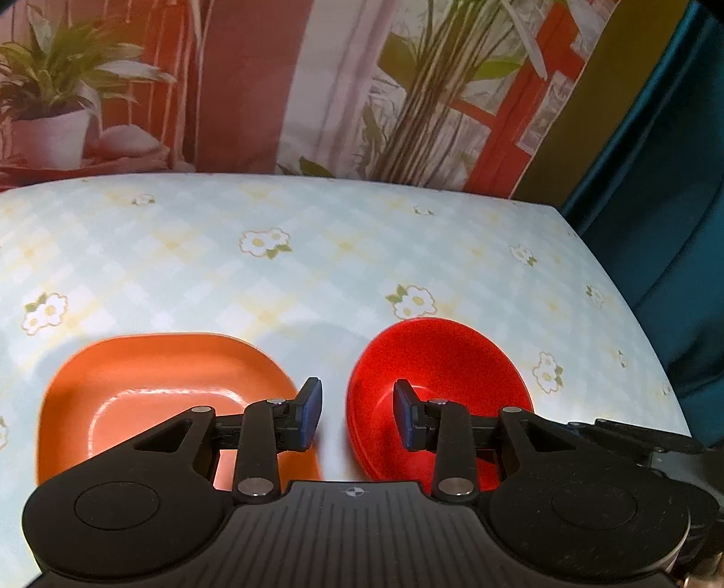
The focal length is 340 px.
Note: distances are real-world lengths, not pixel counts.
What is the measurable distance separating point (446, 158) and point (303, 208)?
24.6 cm

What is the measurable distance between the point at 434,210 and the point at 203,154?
30.6cm

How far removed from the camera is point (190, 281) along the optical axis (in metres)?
0.236

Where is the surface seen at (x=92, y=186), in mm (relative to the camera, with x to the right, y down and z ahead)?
(-291, -120, 269)

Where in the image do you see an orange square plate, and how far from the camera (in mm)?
(147, 384), 162 mm

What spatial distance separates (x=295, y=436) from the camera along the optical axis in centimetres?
9.9

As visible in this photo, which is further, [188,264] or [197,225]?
[197,225]

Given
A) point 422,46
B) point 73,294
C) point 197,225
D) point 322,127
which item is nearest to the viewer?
point 73,294

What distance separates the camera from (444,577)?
0.036 meters

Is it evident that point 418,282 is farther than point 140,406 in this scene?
Yes

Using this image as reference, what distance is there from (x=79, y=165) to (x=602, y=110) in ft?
2.831

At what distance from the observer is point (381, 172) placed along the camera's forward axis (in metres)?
0.469

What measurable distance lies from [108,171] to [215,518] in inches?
18.48

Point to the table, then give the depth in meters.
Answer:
(317, 252), 0.294 meters

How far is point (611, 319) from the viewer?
0.377m

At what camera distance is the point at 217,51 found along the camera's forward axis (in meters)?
0.279

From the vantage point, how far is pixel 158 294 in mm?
220

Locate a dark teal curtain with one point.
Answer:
(658,226)

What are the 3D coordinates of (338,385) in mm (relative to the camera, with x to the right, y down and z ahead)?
(-15, 60, 221)

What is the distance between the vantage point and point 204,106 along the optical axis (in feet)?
1.087
